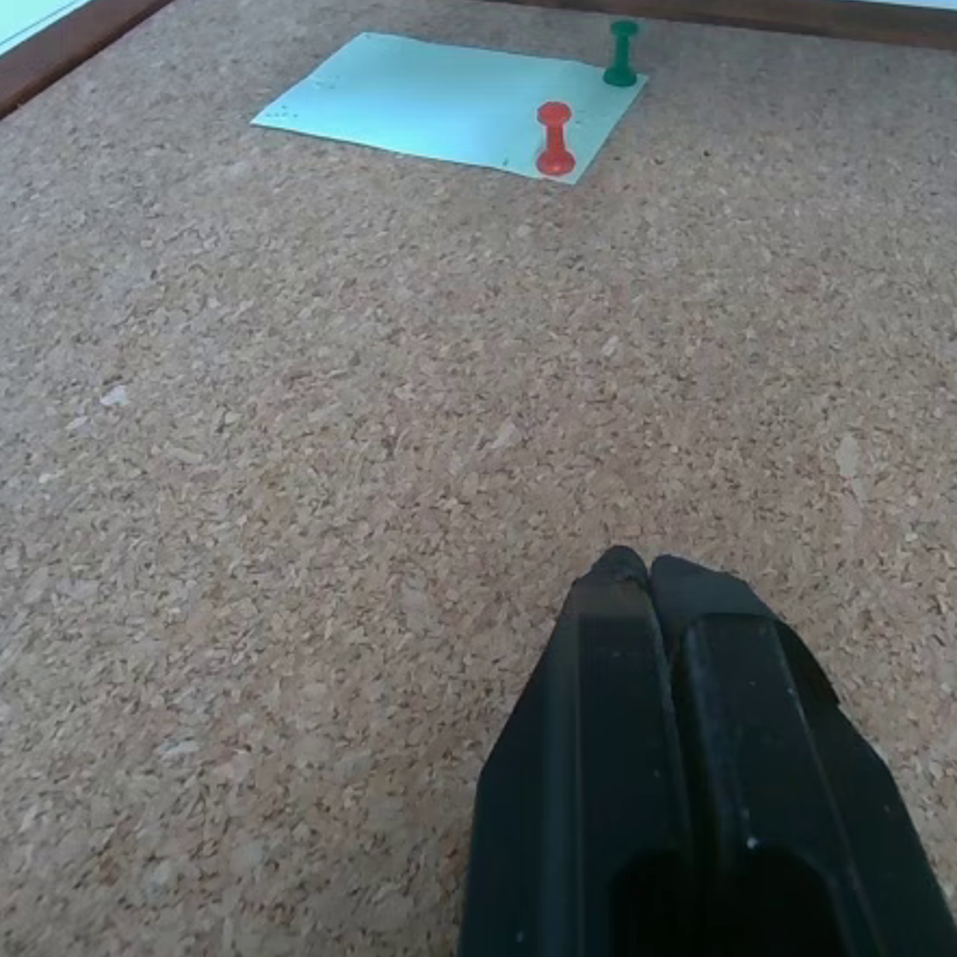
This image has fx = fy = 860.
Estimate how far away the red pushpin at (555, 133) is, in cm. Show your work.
Physical size: about 1.4 cm
Edge pixels: (555, 102), (555, 176)
Size in pixels = 176 - 102 = 74 px
Depth = focal length * physical size / size in pixels = 860 * 1.4 / 74 = 16.3 cm
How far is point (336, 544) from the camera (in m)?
0.11
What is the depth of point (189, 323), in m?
0.14
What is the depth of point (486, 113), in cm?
18.7
